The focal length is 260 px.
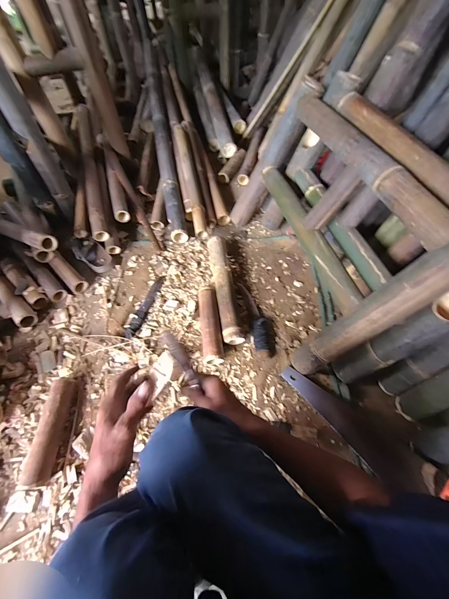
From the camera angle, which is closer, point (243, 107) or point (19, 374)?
point (19, 374)

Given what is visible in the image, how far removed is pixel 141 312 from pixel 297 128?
0.749 m

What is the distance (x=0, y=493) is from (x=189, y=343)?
21.68 inches

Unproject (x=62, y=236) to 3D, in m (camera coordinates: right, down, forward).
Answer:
(-0.700, -0.272, 1.129)

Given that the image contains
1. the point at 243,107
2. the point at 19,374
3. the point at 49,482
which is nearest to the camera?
the point at 49,482

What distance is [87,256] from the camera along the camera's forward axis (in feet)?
3.218

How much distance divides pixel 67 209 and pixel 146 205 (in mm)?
312

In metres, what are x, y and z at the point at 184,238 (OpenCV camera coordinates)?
(-0.158, -0.242, 1.032)

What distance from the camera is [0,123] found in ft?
2.596

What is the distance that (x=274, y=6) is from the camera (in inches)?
66.74

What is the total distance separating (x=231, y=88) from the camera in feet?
5.083

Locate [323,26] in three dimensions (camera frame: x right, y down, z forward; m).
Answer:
(0.427, -1.176, 1.128)

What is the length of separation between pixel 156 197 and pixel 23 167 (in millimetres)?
456

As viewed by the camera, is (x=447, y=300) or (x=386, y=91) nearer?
(x=447, y=300)

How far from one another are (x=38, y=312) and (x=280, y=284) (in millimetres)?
816

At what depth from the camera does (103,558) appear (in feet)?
0.650

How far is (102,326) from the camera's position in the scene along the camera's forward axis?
2.780 ft

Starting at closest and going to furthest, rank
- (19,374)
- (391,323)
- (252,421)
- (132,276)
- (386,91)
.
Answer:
(252,421) < (391,323) < (386,91) < (19,374) < (132,276)

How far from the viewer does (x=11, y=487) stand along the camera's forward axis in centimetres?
61.5

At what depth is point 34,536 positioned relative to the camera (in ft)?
1.851

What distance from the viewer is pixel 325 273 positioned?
0.646 m

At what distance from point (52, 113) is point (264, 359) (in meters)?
1.238

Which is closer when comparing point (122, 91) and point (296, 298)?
point (296, 298)
